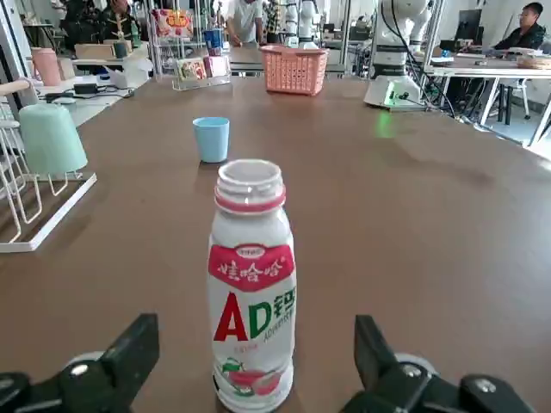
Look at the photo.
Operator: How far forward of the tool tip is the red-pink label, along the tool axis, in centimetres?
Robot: 3.6 centimetres.
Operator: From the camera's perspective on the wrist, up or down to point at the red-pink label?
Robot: Up.
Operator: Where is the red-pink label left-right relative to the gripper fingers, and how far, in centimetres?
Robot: 0.7 centimetres to the left.
